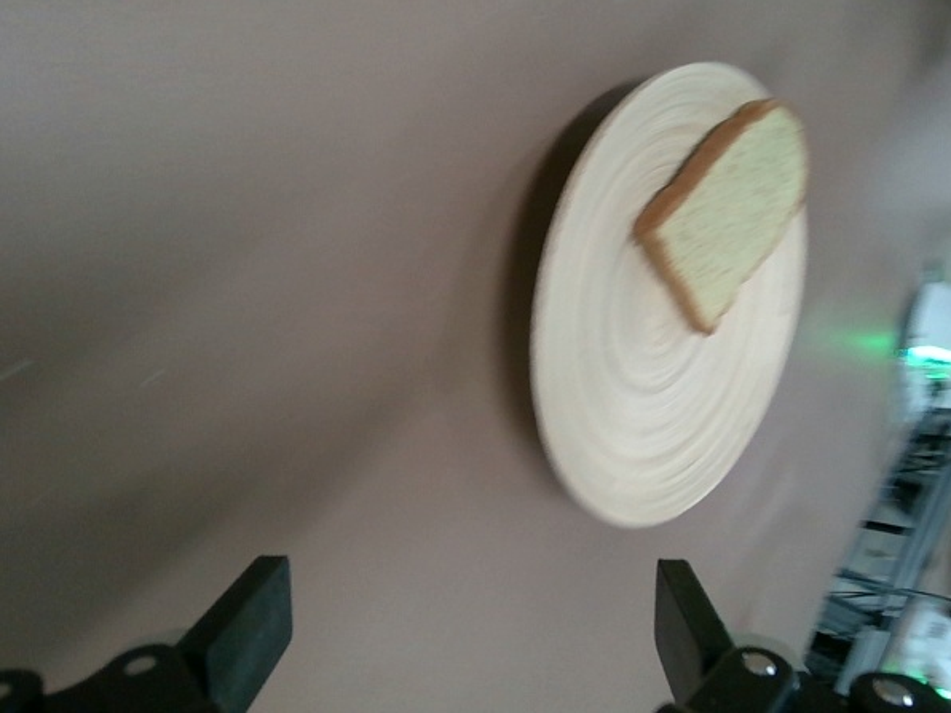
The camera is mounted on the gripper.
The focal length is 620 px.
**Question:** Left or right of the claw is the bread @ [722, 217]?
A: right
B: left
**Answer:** A

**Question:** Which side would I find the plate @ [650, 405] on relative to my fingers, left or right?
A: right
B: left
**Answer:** A

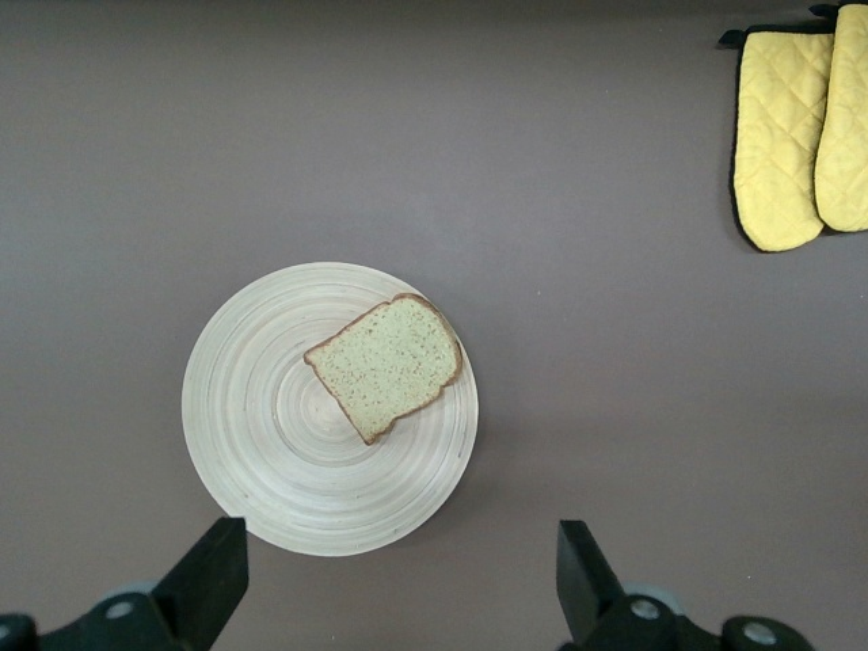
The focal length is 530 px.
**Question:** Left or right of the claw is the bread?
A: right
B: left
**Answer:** B

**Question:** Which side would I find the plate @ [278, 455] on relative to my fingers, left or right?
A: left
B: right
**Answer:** A

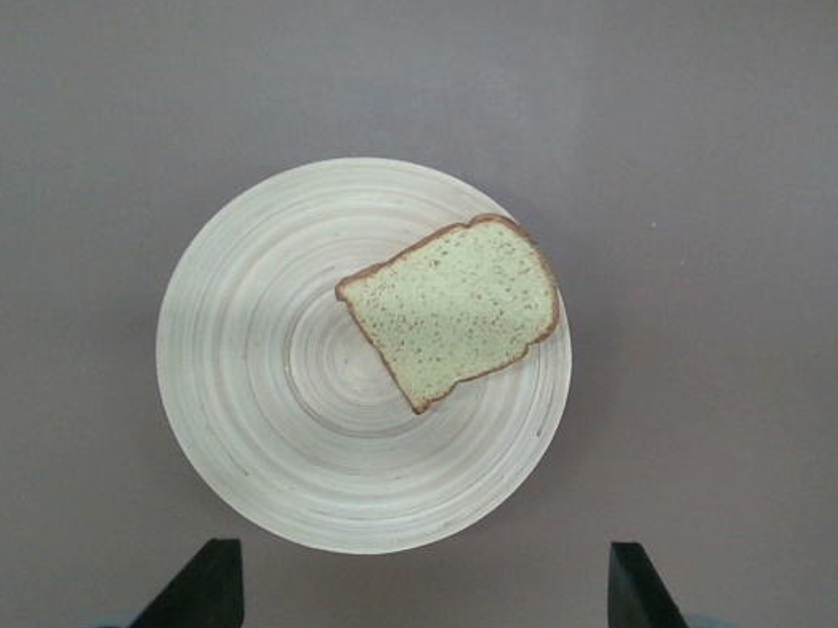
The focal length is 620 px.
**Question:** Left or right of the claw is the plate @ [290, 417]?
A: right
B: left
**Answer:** B

